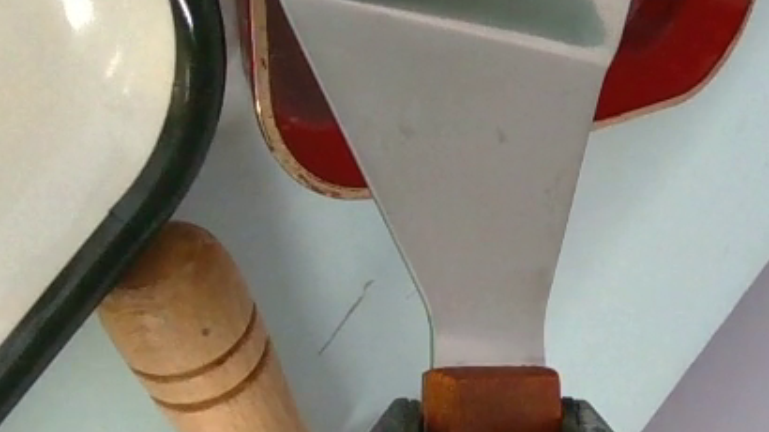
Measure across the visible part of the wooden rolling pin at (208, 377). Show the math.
Real size ≈ 2.7 cm
Edge pixels: (162, 410), (266, 336)
Size in the image = √((266 - 162)² + (410 - 336)²) = 128 px
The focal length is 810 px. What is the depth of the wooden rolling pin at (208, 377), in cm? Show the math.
Distance from the camera = focal length · real size / size in the image = 810 · 2.7 / 128 = 17.1 cm
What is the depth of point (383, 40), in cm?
12.4
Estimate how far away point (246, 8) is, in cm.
14.6
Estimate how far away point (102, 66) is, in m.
0.138
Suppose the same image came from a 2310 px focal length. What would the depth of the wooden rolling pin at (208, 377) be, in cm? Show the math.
Distance from the camera = focal length · real size / size in the image = 2310 · 2.7 / 128 = 48.7 cm
